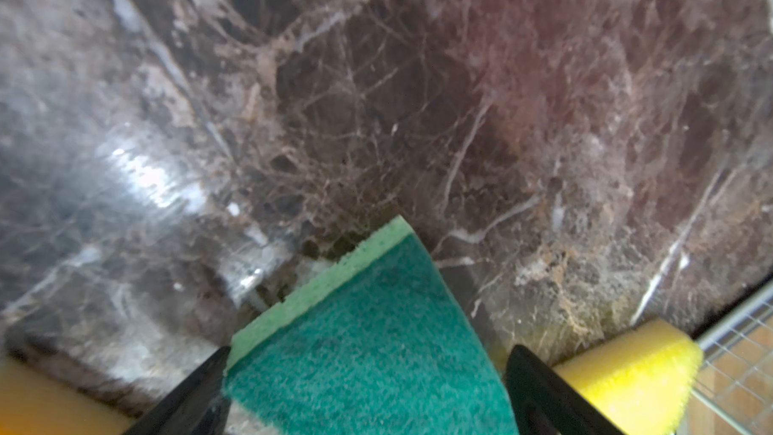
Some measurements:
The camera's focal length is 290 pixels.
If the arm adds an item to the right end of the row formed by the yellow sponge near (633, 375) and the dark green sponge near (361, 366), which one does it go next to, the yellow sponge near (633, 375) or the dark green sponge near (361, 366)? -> the yellow sponge
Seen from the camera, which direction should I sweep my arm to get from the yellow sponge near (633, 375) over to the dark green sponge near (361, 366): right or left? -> left
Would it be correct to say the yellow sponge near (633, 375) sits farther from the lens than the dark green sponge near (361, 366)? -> yes
